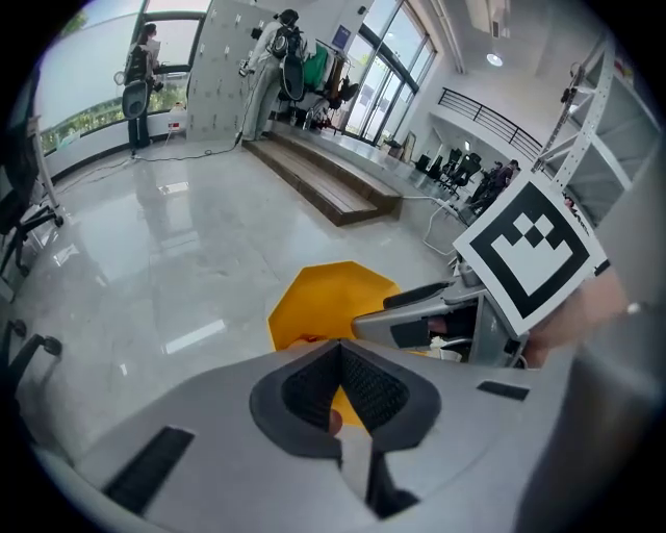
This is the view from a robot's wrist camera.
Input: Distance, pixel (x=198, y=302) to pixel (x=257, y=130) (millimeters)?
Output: 2013
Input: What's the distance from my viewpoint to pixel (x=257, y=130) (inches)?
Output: 54.6
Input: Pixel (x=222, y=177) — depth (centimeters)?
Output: 86.3
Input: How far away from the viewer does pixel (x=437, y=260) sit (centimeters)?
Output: 106.0
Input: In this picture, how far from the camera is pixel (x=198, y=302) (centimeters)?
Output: 37.5
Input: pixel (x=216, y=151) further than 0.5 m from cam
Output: yes
